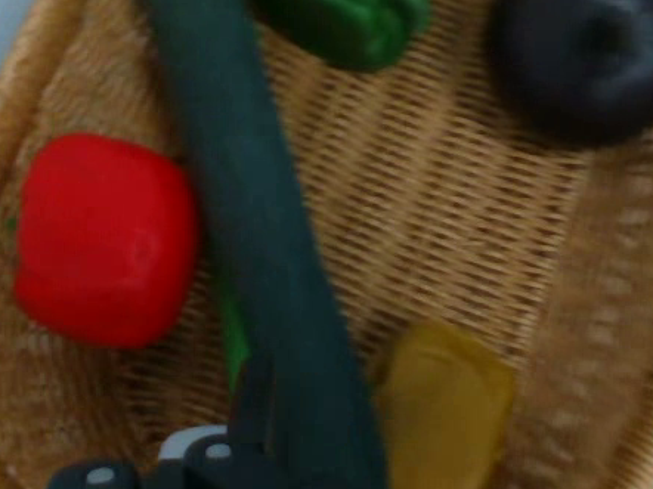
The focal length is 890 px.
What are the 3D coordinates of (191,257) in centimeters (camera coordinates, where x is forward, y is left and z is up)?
(33.1, 5.0, -0.5)

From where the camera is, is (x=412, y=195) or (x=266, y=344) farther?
(x=412, y=195)

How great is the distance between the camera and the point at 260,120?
31.7 cm

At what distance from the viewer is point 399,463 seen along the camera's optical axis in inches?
11.62

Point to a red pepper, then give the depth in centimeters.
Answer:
[101, 241], 31.2 centimeters

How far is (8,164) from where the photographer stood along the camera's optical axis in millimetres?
335

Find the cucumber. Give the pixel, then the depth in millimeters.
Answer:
[228, 144], 313 millimeters

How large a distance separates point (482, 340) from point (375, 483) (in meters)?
0.098

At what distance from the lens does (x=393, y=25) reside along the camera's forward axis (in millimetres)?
370

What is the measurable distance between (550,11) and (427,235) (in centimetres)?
9.9

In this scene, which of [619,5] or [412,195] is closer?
[619,5]

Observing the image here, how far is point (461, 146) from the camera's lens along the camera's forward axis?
1.263 ft

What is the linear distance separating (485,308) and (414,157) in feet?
0.236

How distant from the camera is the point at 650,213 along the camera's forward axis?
0.344 meters

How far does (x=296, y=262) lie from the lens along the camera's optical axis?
0.969 feet

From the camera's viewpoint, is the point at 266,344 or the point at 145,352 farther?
the point at 145,352

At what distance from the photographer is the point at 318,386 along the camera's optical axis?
28.1 centimetres

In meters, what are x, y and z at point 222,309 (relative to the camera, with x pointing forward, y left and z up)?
(0.337, 0.039, -0.025)
